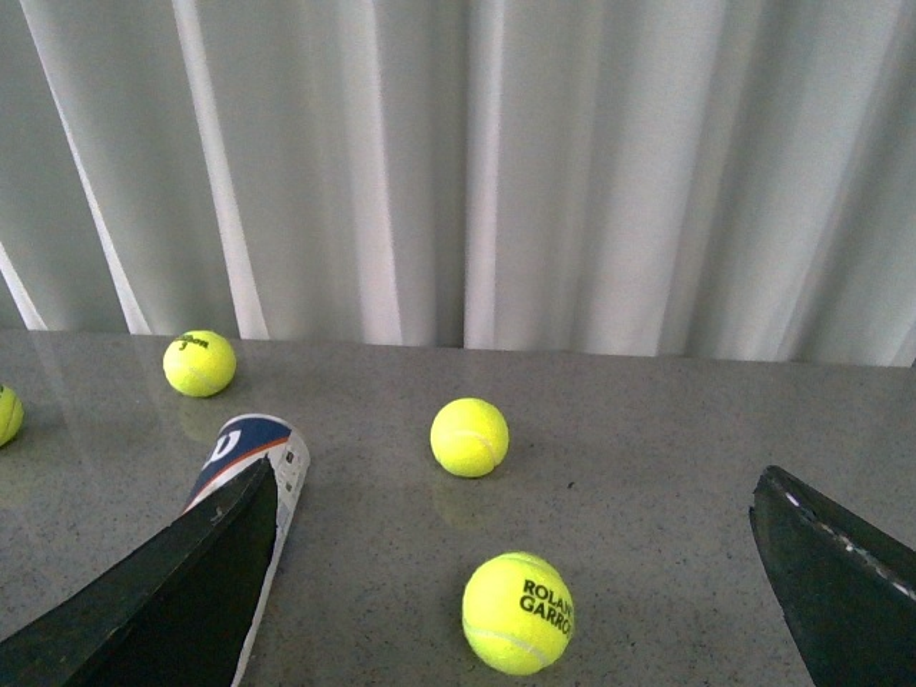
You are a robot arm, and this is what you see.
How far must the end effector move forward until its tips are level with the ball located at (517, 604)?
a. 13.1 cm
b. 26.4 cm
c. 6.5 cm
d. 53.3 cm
a.
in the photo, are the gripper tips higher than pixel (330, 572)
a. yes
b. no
a.
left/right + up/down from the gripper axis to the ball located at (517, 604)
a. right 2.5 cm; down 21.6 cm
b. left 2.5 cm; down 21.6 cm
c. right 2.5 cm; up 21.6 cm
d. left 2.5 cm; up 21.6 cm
a.
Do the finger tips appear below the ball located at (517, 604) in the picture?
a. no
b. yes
a.
